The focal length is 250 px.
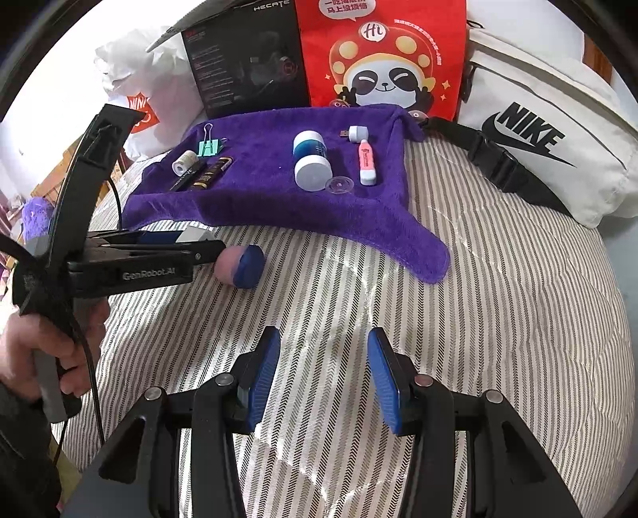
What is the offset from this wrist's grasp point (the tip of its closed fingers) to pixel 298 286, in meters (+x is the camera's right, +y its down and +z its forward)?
(-0.020, -0.025, 0.057)

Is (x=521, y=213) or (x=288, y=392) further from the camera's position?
(x=521, y=213)

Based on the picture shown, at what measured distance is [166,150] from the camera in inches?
15.32

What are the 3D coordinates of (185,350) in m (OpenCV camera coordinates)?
(-0.109, 0.063, 0.164)

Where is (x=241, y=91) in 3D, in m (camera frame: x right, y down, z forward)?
(-0.142, -0.308, 0.322)

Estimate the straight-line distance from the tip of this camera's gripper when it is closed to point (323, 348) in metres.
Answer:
0.032

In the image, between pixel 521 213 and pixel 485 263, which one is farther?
pixel 521 213

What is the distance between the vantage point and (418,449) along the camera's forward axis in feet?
0.159

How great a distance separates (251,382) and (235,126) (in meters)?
0.395

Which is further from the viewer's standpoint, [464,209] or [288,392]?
[464,209]

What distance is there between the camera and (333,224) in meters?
0.196

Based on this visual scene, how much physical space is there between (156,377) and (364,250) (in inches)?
7.93

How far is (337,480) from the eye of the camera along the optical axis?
0.353 ft

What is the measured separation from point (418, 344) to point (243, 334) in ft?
0.405

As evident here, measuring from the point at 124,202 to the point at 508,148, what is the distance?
0.605m

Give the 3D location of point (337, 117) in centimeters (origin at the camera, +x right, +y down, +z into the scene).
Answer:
(2.0, -21.4, 29.4)

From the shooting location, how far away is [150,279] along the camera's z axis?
113 mm

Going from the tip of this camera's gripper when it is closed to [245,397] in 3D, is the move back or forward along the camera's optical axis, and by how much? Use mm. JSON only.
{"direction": "back", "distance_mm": 60}

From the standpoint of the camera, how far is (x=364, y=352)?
0.501 ft

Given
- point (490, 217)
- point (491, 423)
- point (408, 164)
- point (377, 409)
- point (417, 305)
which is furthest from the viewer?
point (408, 164)

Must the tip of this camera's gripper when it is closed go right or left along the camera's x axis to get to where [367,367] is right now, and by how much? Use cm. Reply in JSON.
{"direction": "right", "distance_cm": 2.7}

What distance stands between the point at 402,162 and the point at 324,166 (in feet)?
0.243

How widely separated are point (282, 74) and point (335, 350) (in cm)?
39.4

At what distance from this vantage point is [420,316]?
16.1 centimetres

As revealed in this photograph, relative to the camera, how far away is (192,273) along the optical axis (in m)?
0.138

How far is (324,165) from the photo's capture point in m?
0.213

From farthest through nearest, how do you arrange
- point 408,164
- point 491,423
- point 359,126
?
point 359,126 → point 408,164 → point 491,423
